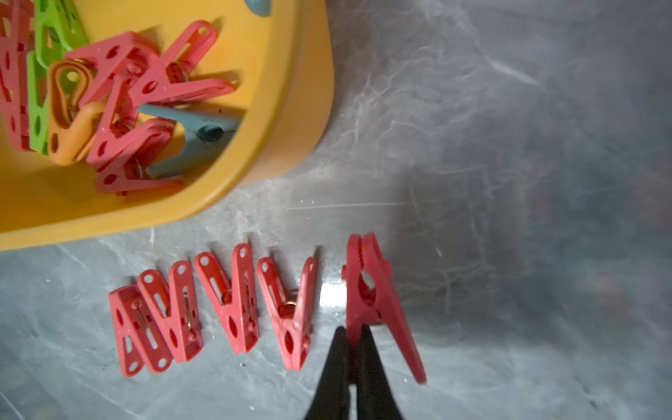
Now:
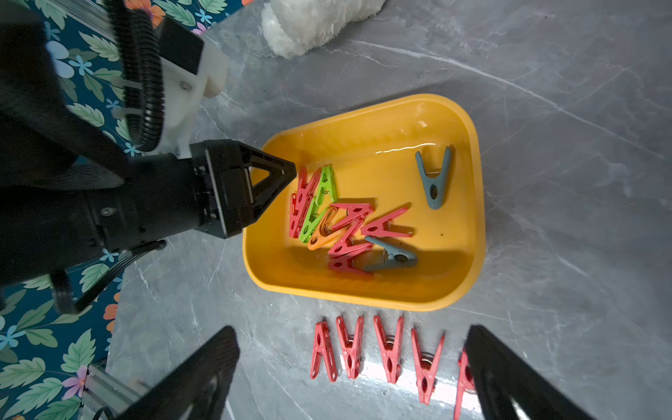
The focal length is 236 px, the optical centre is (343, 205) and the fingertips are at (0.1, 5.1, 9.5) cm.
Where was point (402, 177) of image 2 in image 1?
out of view
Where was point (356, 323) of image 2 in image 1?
[172, 276]
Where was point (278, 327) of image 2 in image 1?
[69, 313]
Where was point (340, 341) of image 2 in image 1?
[154, 311]
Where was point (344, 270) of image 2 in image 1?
[126, 187]
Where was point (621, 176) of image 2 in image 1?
out of view
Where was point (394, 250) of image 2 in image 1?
[196, 120]
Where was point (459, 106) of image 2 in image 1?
out of view
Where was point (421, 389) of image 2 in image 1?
[286, 349]
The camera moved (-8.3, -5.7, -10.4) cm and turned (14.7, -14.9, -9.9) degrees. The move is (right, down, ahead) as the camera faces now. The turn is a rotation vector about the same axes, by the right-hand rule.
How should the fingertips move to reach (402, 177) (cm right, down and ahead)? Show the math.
Same point in image 1: out of view, so can't triangulate
Depth: about 25.7 cm
Right of the camera: about 6.4 cm
Down from the camera: about -2.8 cm
From the fingertips = (right, down, depth) - fingertips = (6.4, -2.8, 25.7) - (0.1, 5.1, 9.5) = (6.3, -7.9, 16.2) cm
Is that point where the fingertips would close? no
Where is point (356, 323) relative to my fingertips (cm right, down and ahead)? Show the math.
Same point in image 1: (172, 276)
Lens distortion: small
Corrected for the turn = (172, 276) rotated by (-14.7, 14.9, 9.9) degrees = (228, 307)
Parallax in x = 228 - 356 = -128 px
Pixels from centre = 228 - 343 = -115 px
Depth = (focal length * move right - pixels from centre * move ahead) / parallax = (236 * (-8.3) - (-115) * (-10.4)) / (-128) = (-1958.8 - 1196) / (-128) = -3154.8 / (-128) = 24.6 cm
Right of the camera: about 1.3 cm
Down from the camera: about 11.6 cm
From the fingertips = (right, down, depth) - fingertips = (1.3, 11.6, 24.6) - (0.1, 5.1, 9.5) = (1.2, 6.5, 15.1) cm
Is that point where the fingertips would close? no
